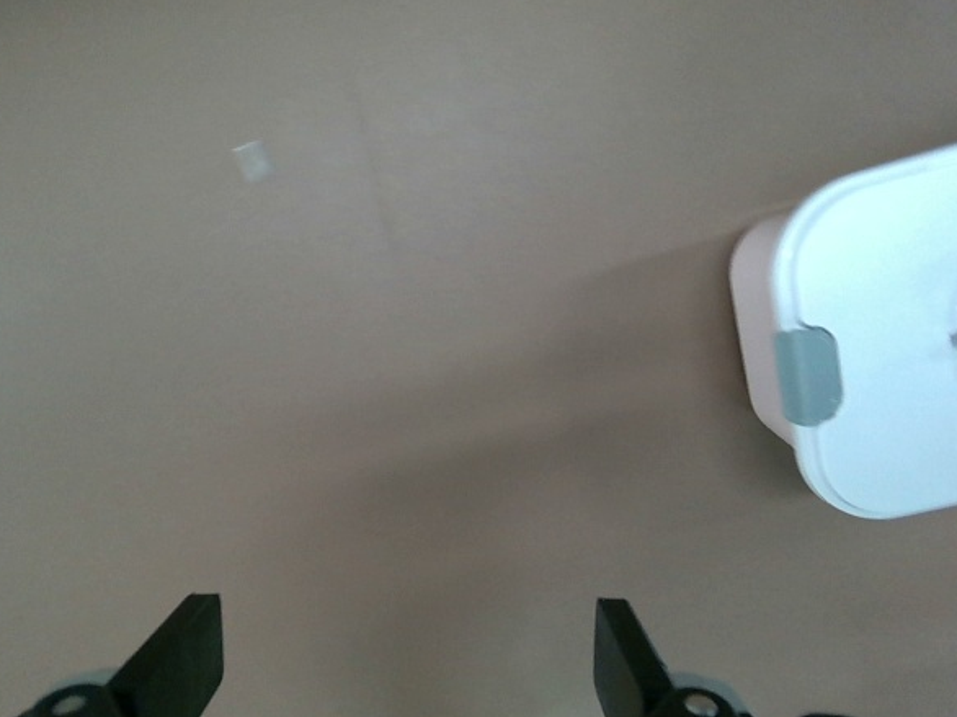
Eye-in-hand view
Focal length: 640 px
**Robot self-check: advance 600 mm in gripper direction; still short of the lid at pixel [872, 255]? Return JSON.**
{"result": false}

**Which way and how far, horizontally and vertically, to line the fingers up with the lid (mm)? Return JSON. Use signs: + is right and up.**
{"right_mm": 275, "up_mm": 115}

